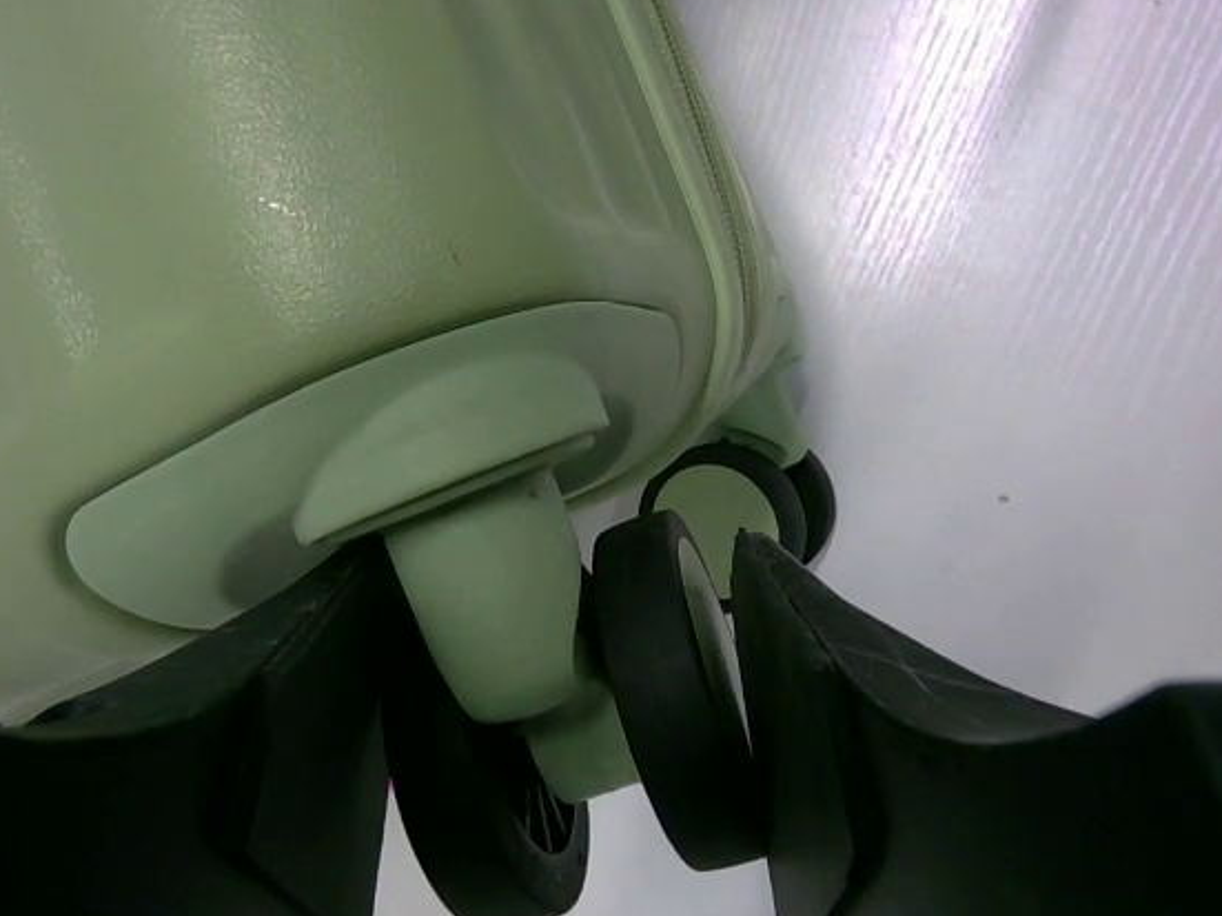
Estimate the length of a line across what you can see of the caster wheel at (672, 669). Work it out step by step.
Actual span ≈ 4.8 cm
Opposite edges: (623, 527), (739, 863)
Span in pixels = √((739 − 623)² + (863 − 527)²) = 355 px
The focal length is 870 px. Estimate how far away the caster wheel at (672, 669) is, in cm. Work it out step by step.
Distance = focal length × actual span / span in pixels = 870 × 4.8 / 355 = 11.8 cm
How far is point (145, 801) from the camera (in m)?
0.060
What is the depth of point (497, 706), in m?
0.113
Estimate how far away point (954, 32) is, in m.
0.282
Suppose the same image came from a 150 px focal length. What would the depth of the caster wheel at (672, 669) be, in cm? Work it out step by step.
Distance = focal length × actual span / span in pixels = 150 × 4.8 / 355 = 2.0 cm
